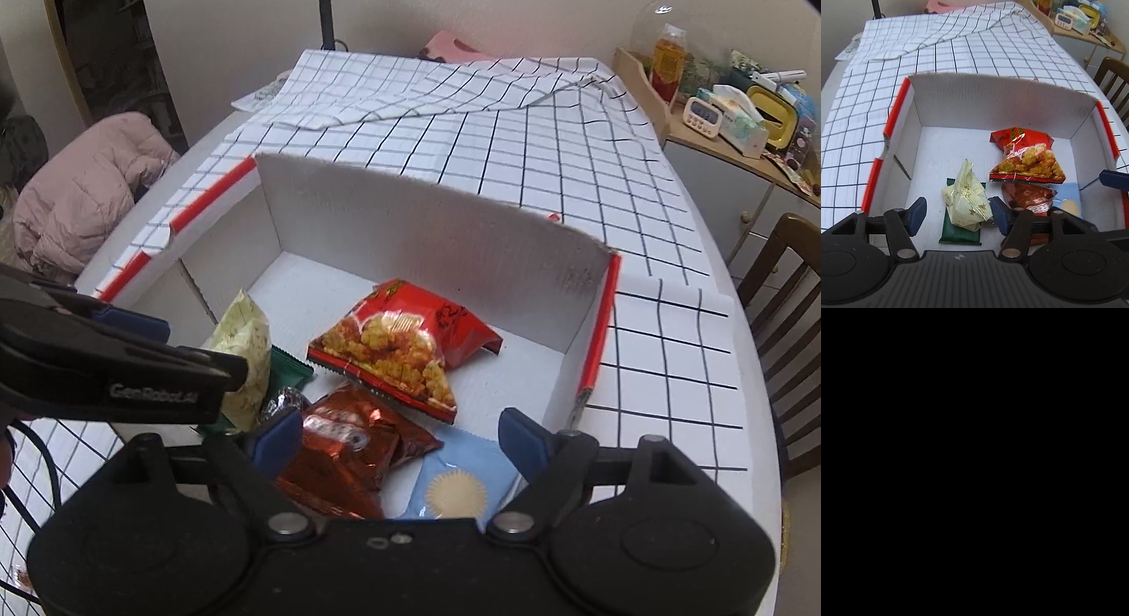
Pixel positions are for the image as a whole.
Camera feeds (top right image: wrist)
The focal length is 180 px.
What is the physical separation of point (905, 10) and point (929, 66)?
53.9 centimetres

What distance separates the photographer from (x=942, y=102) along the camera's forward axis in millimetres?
252

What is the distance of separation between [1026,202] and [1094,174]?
12.8cm

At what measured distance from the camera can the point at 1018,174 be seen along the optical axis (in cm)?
22.5

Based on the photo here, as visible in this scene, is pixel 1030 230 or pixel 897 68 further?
pixel 897 68

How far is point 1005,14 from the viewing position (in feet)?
1.70

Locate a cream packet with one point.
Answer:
[965,202]

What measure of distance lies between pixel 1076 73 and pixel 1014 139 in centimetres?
38.4

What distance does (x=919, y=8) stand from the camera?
23.55 inches

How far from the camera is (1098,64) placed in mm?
697

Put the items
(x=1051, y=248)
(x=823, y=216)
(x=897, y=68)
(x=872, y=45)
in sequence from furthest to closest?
(x=872, y=45), (x=897, y=68), (x=823, y=216), (x=1051, y=248)

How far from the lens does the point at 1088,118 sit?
0.24 m

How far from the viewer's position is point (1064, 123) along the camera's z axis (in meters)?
0.27

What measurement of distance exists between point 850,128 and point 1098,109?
1.442 ft

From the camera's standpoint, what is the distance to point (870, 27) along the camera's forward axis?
1.489 feet

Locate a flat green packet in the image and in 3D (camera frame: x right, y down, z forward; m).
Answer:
(958,234), at (-0.019, 0.102, 0.210)

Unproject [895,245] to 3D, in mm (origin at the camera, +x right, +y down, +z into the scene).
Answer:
(-32, 38, 62)

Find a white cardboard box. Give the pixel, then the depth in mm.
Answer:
(985, 104), 254 mm

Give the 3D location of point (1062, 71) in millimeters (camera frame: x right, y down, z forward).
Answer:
(252, -234, 425)

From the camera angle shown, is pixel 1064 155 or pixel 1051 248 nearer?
pixel 1051 248
